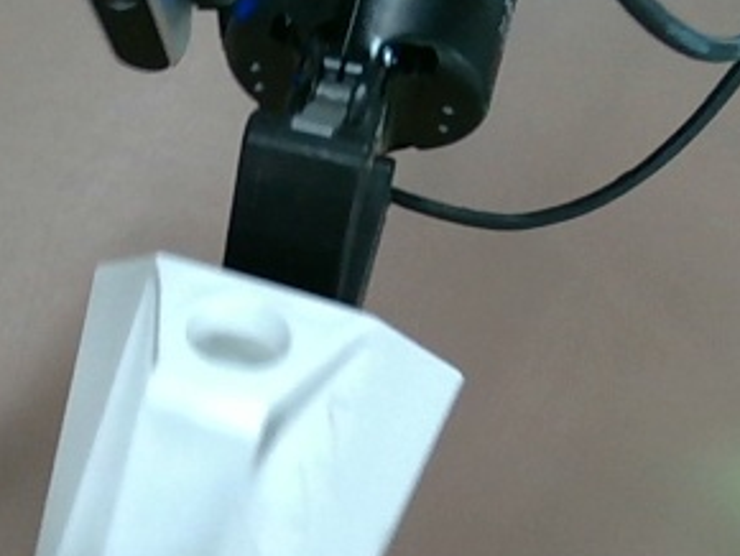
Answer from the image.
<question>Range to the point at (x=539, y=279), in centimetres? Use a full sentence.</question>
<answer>From the lens, the point at (x=539, y=279) is about 77.7 centimetres away.</answer>
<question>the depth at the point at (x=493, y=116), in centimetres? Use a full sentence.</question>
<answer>The point at (x=493, y=116) has a depth from the camera of 80.4 centimetres.</answer>
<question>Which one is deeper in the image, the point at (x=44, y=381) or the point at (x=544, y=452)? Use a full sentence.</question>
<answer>From the camera's viewpoint, the farther of the point at (x=544, y=452) and the point at (x=44, y=381) is the point at (x=544, y=452).</answer>
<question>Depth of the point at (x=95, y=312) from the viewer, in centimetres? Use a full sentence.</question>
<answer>The camera sees the point at (x=95, y=312) at a depth of 21.8 centimetres.</answer>
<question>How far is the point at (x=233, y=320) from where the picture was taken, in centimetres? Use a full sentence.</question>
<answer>The distance from the camera to the point at (x=233, y=320) comes out to 20.2 centimetres.</answer>
